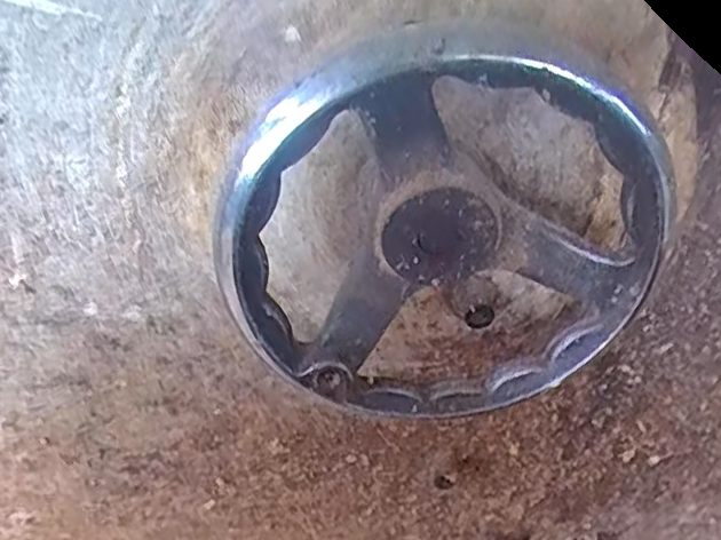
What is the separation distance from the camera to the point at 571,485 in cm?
40.4

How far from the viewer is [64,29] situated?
8.78 inches

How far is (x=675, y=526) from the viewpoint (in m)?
0.432

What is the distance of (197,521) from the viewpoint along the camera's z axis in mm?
416

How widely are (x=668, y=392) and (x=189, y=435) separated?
26.7 cm

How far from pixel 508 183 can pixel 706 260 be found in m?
0.107

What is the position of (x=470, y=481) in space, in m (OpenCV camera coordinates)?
(0.067, 0.127, 0.401)

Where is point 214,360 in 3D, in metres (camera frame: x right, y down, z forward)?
(-0.075, 0.047, 0.342)

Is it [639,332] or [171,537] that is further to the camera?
[171,537]

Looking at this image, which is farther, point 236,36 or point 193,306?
point 193,306

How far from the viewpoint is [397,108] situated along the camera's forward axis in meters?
0.209

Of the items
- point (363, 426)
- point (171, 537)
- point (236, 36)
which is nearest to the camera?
point (236, 36)

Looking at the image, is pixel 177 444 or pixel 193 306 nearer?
pixel 193 306

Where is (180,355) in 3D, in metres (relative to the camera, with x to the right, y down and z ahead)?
(-0.092, 0.044, 0.341)

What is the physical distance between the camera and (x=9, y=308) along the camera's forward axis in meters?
0.319

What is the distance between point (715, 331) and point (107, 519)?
36.7 cm

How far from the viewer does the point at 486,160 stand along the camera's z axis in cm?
27.9

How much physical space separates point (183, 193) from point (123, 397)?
133 millimetres

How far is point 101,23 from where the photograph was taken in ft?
0.758

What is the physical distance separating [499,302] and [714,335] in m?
0.116

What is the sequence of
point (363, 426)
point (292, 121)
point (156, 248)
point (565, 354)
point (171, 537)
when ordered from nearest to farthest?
point (292, 121) < point (565, 354) < point (156, 248) < point (363, 426) < point (171, 537)

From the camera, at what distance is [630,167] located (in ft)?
0.732

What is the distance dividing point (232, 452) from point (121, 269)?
0.135 metres
